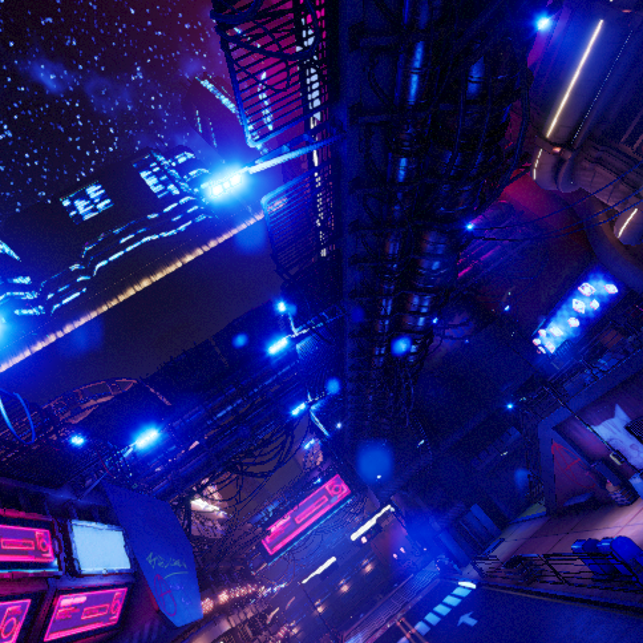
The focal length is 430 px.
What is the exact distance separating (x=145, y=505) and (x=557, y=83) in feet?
85.5

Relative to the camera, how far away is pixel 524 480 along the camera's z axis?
3446 centimetres

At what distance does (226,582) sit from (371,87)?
4169 cm

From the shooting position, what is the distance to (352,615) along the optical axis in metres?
56.9

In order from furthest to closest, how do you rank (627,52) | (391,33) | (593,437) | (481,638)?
1. (593,437)
2. (481,638)
3. (627,52)
4. (391,33)

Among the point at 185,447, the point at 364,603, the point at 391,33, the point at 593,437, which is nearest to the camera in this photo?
the point at 391,33

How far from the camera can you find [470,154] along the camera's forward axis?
10.4 m

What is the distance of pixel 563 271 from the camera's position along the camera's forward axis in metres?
33.3

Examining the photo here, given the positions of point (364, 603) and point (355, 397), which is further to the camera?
point (364, 603)

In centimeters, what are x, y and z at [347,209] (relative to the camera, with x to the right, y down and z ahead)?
(68, -300, 1169)

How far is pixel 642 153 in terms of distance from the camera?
1767 cm

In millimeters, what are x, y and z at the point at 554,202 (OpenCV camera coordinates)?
(17493, -8839, 33083)

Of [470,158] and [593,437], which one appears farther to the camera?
[593,437]

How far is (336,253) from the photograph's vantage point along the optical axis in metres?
13.4

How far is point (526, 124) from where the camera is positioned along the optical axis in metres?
8.04

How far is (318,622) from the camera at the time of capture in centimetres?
6567

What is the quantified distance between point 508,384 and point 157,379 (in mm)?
29848

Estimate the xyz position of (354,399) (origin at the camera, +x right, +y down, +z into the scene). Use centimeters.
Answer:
(195, 483, 2590)

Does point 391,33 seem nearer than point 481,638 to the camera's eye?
Yes

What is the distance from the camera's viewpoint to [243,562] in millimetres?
44717

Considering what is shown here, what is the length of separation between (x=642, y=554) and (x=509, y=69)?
13.5 metres

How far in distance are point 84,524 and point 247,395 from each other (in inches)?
598

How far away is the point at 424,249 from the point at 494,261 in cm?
2037
